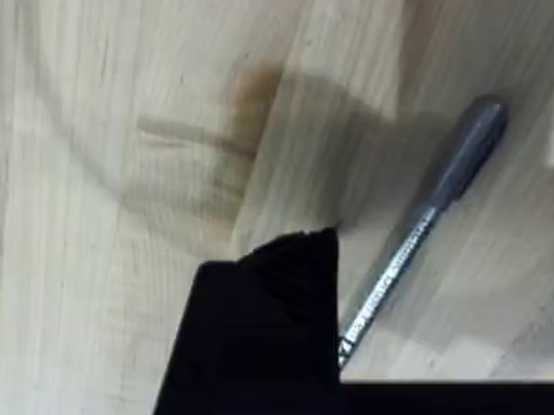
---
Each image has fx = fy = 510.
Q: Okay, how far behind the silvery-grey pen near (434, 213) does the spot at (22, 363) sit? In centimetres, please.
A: 8.1 centimeters
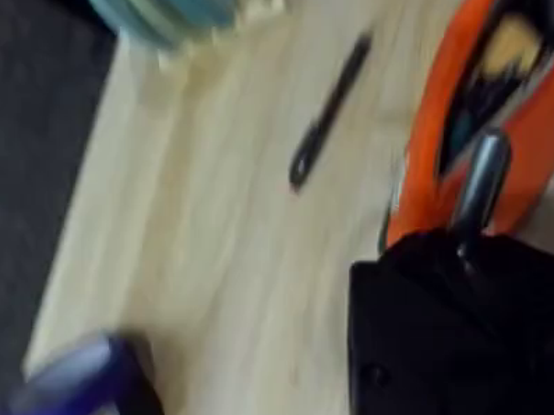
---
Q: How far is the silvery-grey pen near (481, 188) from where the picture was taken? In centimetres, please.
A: 17.3 centimeters
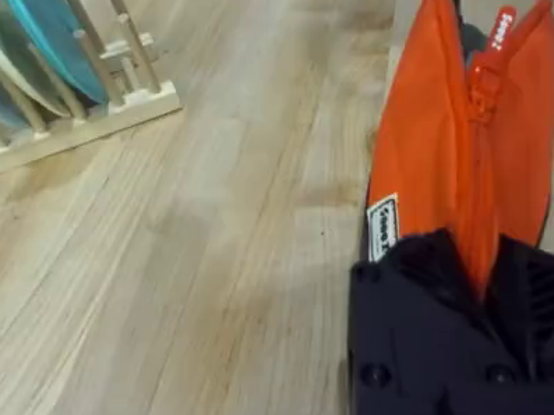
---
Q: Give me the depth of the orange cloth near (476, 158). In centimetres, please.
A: 18.5 centimeters
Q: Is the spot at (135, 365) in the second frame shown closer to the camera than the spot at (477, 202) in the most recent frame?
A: nope
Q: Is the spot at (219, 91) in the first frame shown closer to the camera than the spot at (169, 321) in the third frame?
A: yep
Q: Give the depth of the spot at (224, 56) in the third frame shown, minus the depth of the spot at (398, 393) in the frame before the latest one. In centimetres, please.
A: 29.0 centimeters
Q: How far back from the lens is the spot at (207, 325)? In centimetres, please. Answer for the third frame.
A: 26.8 centimeters
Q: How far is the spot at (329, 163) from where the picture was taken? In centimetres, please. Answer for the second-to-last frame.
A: 40.2 centimeters
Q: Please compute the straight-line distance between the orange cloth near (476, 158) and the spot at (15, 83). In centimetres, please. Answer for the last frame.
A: 25.5 centimeters
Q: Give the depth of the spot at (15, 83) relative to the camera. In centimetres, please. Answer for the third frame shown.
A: 30.4 centimeters
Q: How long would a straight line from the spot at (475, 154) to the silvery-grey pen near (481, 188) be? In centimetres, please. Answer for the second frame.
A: 1.3 centimeters
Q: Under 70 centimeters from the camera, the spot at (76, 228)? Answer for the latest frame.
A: yep
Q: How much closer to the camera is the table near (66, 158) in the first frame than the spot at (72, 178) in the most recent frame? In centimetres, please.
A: 13.5 centimeters
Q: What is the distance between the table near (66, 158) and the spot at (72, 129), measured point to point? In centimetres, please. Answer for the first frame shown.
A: 1.3 centimeters
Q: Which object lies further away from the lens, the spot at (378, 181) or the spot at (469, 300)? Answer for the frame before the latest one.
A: the spot at (378, 181)
